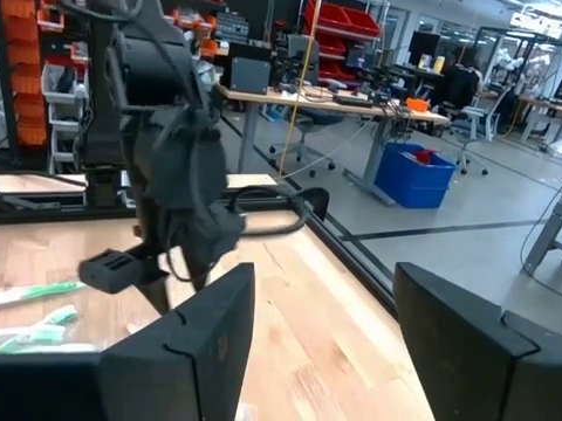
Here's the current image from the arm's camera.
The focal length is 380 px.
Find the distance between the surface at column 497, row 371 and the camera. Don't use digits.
Six centimetres.
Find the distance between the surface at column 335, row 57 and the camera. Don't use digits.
Four hundred ninety-one centimetres.
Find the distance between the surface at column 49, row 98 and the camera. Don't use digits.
One hundred ninety-six centimetres.
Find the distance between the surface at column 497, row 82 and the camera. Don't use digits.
Five hundred fourteen centimetres.
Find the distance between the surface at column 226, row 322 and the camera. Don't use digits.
Seven centimetres.
